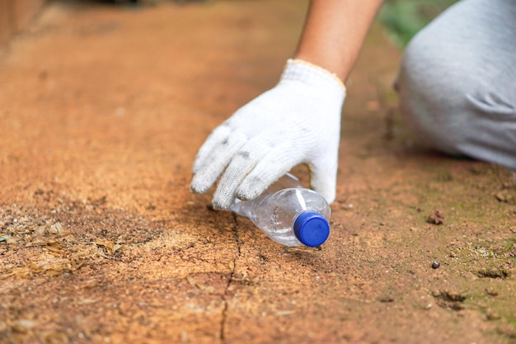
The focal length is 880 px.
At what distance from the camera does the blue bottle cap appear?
0.709 m
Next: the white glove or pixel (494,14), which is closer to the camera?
the white glove
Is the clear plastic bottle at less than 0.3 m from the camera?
no
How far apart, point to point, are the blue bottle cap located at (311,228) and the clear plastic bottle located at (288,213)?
0.055 m
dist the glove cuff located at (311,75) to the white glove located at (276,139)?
0.094 m
